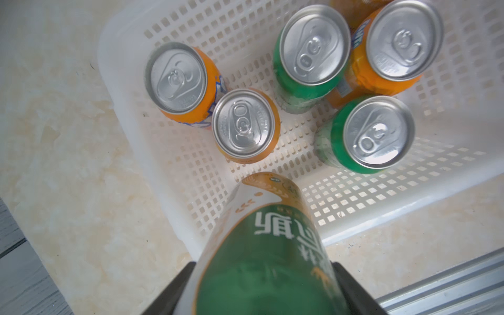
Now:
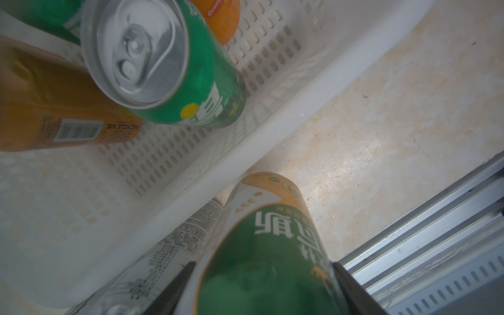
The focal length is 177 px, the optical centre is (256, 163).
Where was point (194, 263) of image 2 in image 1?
on the gripper
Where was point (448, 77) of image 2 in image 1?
out of view
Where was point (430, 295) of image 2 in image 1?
out of view
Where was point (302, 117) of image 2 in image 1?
[450, 193]
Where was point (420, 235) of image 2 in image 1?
[463, 285]
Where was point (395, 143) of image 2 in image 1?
[458, 209]
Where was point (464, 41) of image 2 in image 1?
out of view
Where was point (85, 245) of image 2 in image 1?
hidden
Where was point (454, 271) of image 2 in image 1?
out of view
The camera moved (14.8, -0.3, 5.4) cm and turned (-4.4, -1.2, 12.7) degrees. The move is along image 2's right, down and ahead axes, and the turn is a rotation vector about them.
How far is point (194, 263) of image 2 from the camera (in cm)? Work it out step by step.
Match in image 1: it moves with the camera, so can't triangulate
Estimated depth ~ 8.8 cm
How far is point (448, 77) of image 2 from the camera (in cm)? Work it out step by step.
Match in image 1: out of view, so can't triangulate
Estimated depth ~ 17.8 cm
